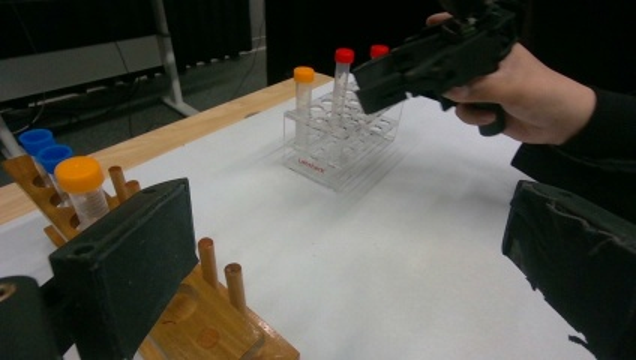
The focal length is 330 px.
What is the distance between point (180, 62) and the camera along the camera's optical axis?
2.22 metres

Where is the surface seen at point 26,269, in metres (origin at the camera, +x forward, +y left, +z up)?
(0.267, 0.241, -0.073)

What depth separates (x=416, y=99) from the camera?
600mm

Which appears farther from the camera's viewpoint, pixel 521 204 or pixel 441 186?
pixel 441 186

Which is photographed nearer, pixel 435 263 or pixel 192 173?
pixel 435 263

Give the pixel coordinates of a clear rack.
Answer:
(338,141)

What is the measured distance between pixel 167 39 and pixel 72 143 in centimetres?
66.0

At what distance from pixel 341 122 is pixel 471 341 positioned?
0.24 meters

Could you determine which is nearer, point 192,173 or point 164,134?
point 192,173

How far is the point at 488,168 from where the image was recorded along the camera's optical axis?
17.08 inches

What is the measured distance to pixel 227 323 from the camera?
0.15 m

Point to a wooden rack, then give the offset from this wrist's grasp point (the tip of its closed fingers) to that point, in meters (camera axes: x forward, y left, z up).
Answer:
(218,330), offset (0.038, 0.056, -0.063)

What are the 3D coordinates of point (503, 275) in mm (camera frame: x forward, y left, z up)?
(295, -169, -86)

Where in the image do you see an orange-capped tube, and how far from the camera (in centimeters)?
(81,183), 17.4 centimeters

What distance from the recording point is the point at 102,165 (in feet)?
1.36

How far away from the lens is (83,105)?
5.831 ft

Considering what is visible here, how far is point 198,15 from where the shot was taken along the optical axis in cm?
215.8

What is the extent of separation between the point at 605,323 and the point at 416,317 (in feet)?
0.69

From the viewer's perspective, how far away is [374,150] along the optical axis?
45.3 cm

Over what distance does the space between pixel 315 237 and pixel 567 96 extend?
25.3cm
